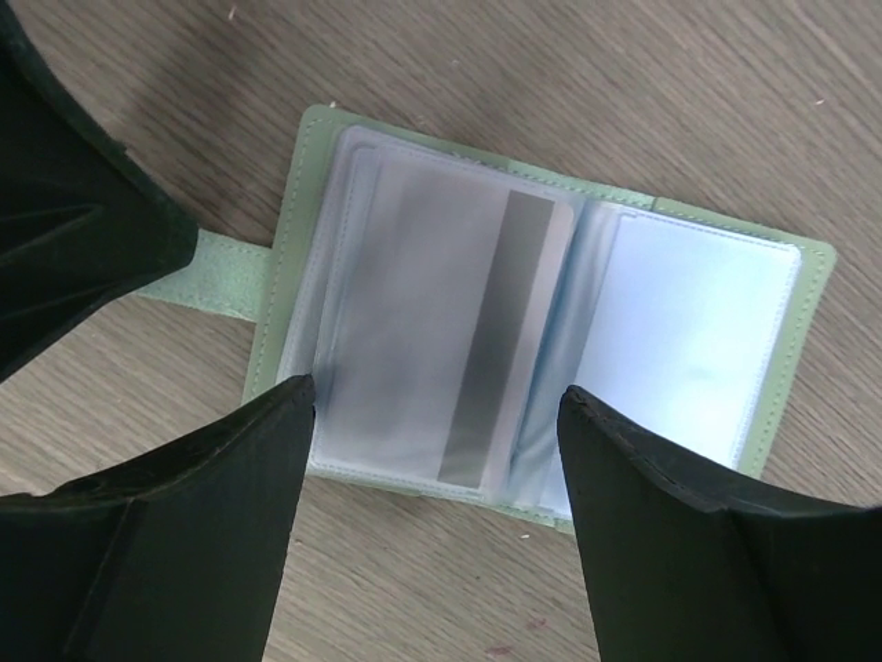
If the photo were rotated 180 degrees, which side would the pale blue card seen at <698, 345> end up on, right or left?
Left
The pale blue card seen at <698, 345> would vanish from the frame earliest under a pan in which direction, right or left?
Left
